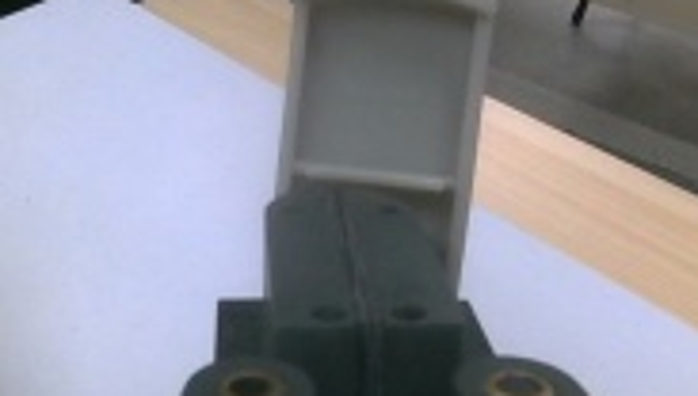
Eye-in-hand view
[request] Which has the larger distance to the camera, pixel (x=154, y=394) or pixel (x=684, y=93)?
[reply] pixel (x=684, y=93)
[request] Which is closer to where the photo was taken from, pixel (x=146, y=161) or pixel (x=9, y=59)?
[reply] pixel (x=146, y=161)
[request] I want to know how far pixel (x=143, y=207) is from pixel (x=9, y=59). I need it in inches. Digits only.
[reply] 6
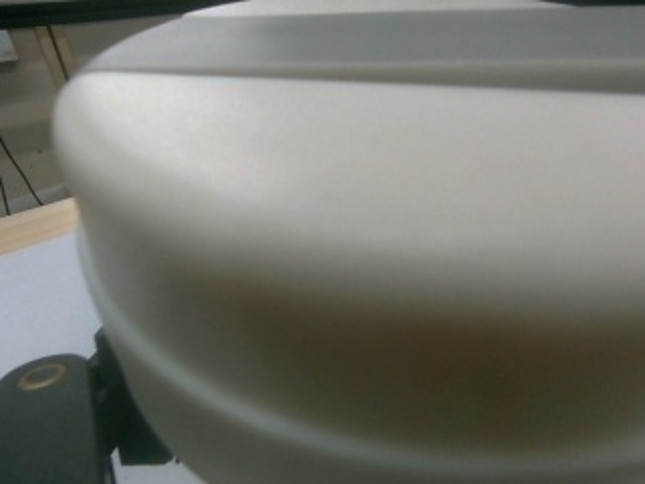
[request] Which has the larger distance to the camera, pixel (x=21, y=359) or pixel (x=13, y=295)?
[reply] pixel (x=13, y=295)
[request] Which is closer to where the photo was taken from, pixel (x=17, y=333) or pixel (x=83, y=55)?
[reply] pixel (x=17, y=333)
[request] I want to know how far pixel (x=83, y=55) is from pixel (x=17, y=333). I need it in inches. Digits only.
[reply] 48
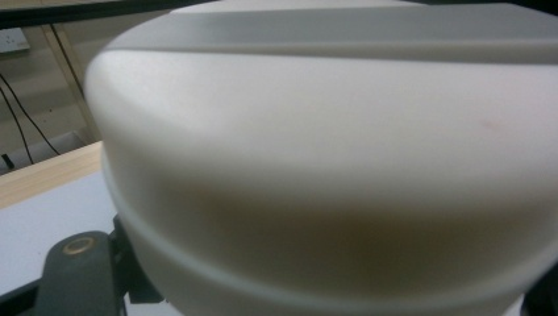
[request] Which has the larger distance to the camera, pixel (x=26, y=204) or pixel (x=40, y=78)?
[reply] pixel (x=40, y=78)
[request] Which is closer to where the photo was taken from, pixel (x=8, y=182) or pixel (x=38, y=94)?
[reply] pixel (x=8, y=182)
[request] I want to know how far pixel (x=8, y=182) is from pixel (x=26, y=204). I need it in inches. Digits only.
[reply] 4
